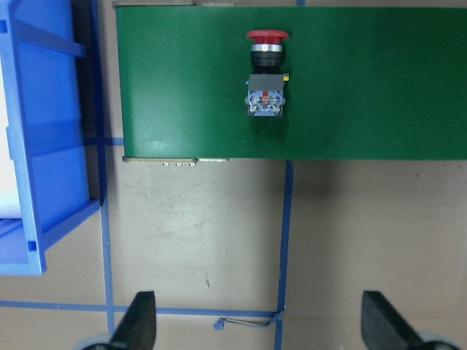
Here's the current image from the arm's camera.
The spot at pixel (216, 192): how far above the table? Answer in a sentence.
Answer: It's 0.0 centimetres up.
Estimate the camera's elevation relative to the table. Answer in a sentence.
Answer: It's 42.4 centimetres up.
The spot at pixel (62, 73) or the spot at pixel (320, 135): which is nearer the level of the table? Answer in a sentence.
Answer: It's the spot at pixel (62, 73).
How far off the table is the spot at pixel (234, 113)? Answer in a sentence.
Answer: Its height is 6.8 centimetres.
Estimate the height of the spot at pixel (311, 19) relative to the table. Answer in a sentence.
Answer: Its height is 6.7 centimetres.
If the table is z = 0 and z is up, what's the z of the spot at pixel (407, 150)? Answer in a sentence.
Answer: Its height is 7.0 centimetres.
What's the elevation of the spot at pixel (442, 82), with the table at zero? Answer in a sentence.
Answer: Its height is 6.8 centimetres.
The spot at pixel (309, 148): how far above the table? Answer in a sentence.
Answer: Its height is 6.9 centimetres.
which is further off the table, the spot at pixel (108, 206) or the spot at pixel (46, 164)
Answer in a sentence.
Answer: The spot at pixel (46, 164) is higher.
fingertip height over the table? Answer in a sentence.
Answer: The drop is 28.0 centimetres.
